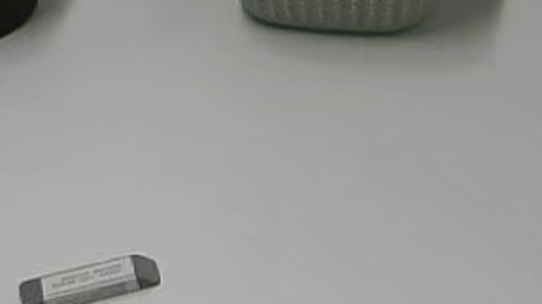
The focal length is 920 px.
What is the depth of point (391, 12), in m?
0.530
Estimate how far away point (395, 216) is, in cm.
45.9
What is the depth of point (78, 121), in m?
0.519
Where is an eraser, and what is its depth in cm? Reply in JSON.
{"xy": [104, 280], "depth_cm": 43.3}
